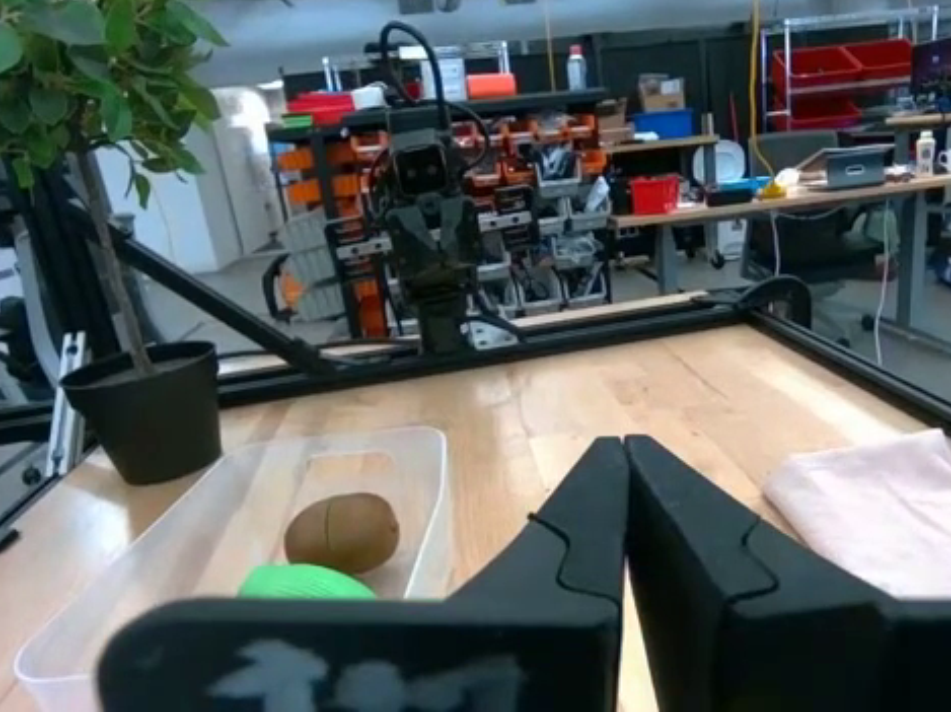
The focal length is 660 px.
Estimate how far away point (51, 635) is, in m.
0.261
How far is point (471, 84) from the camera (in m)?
2.135
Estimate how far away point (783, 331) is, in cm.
71.5
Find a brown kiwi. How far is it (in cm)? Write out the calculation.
Location: (343, 532)
Endpoints: (286, 533), (398, 533)
Apparent span = 398 - 286 = 112 px
Physical span ≈ 6.2 cm
Distance from the camera = focal length × physical span / apparent span = 660 × 6.2 / 112 = 36.5 cm
